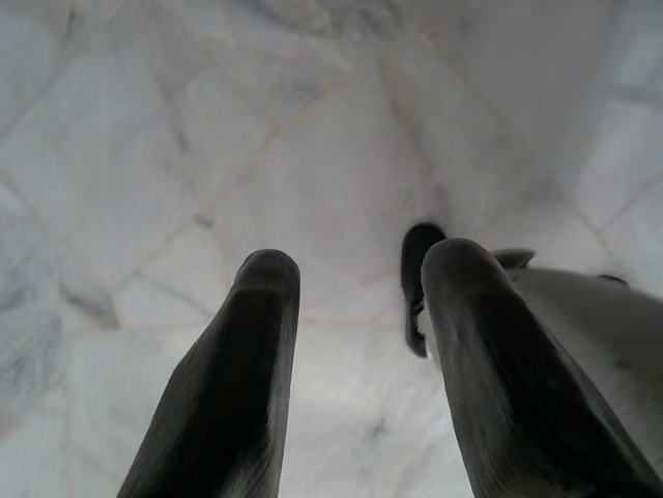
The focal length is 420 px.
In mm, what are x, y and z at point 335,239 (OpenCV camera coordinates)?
(0, -14, 633)

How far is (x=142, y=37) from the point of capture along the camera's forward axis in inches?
25.46

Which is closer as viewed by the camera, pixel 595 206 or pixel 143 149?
pixel 595 206

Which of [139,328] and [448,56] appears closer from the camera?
[448,56]

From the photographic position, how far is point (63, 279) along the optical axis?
2.261 feet

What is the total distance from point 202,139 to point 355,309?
13.71 inches

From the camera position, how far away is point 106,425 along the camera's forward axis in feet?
2.312

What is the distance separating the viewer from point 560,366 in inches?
2.46

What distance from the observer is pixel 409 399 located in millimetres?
642

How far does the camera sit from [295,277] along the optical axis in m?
0.098

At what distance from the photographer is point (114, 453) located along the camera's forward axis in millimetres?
708

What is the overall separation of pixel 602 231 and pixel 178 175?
0.633m

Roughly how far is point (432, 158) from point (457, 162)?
0.036m

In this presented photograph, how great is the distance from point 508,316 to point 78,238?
755mm

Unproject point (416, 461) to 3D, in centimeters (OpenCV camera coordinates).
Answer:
(12.7, 32.9, 64.9)

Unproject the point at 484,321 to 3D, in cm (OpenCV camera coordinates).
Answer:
(2.5, 1.2, 7.1)

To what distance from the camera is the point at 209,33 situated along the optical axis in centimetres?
63.7

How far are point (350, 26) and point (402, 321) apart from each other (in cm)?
44.1

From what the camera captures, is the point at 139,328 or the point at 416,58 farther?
the point at 139,328

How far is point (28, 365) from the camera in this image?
2.333 ft

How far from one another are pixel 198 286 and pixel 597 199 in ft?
1.991
